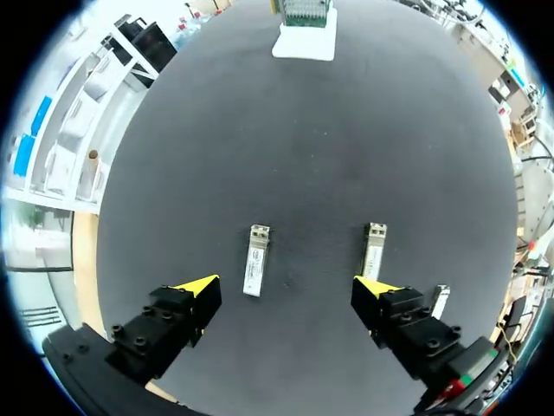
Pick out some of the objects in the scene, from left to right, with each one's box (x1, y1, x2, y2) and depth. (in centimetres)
1. silver transceiver module: [243, 224, 270, 297], 13.7 cm
2. silver transceiver module: [361, 223, 387, 281], 12.6 cm

